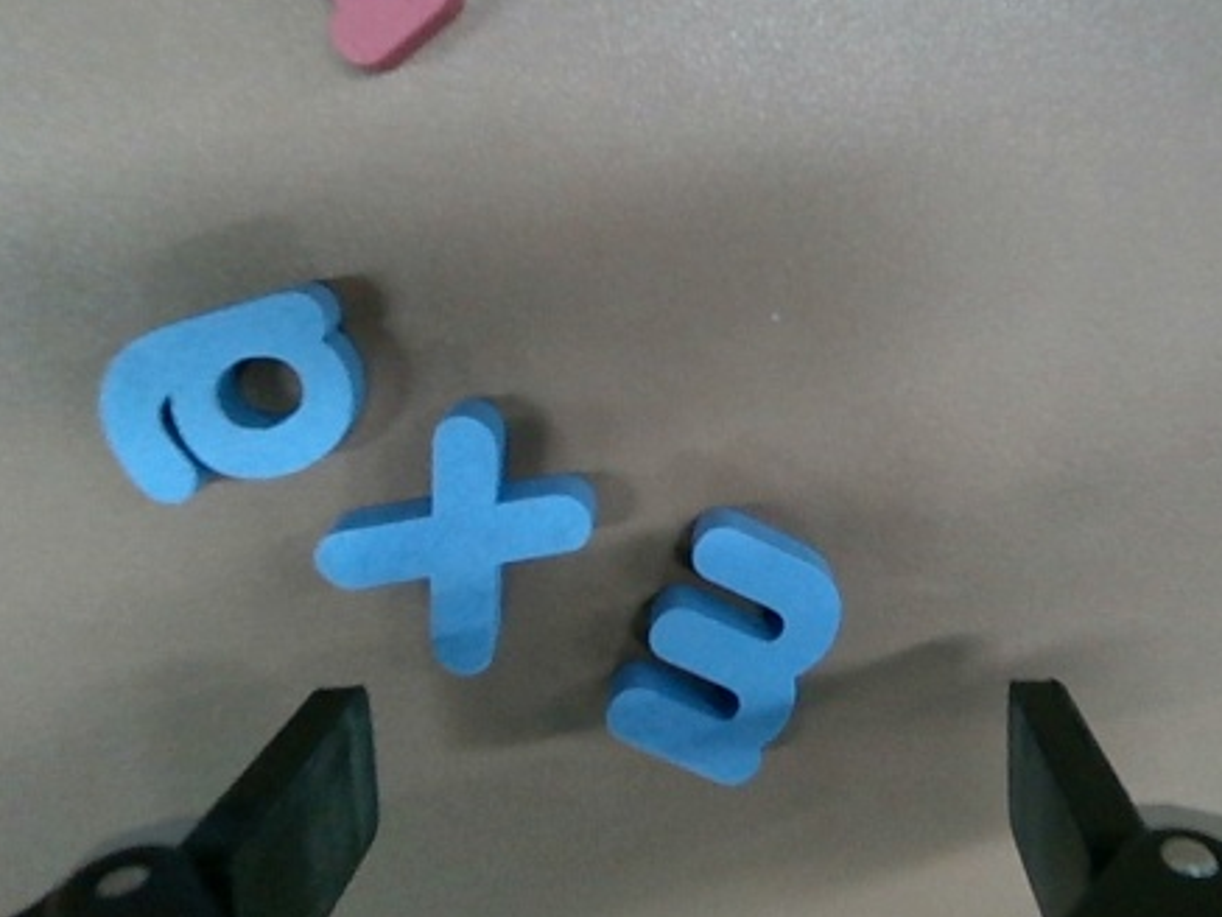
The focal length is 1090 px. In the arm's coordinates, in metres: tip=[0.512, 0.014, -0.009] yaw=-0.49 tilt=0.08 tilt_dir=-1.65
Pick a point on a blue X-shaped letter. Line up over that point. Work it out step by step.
Blue X-shaped letter: pixel (451, 540)
Spot straight below the gripper: (692, 703)
Gap right in the image ≈ -0.032 m
Gap up in the image ≈ 0.030 m
Image right, in the arm's axes = (cos(yaw), sin(yaw)) = (cos(-0.49), sin(-0.49)) = (0.882, -0.471)
Image up, in the arm's axes = (-sin(yaw), cos(yaw)) = (0.471, 0.882)
Move = gap right × image right + gap up × image up = -0.032 × (0.882, -0.471) + 0.030 × (0.471, 0.882) = (-0.014, 0.042) m
New position = tip + move = (0.512, 0.014) + (-0.014, 0.042) = (0.498, 0.056) m
Length of the move = √((-0.014)² + 0.042²) = 0.044 m
Lined up before the move (within 0.02 m)? 0.044 ≥ 0.02, so no
